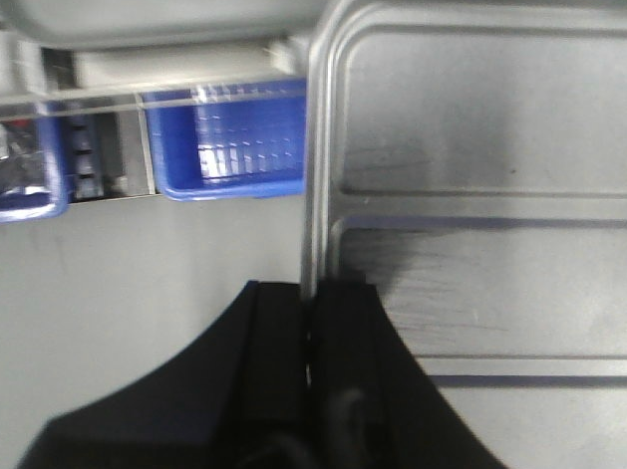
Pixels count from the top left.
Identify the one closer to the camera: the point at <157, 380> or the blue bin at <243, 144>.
point at <157, 380>
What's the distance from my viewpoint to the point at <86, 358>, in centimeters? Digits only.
98.8
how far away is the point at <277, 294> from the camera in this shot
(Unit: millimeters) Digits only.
106
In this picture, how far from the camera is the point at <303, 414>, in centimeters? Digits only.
7.5
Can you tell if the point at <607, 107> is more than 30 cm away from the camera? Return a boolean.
false
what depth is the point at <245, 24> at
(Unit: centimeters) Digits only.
22.6
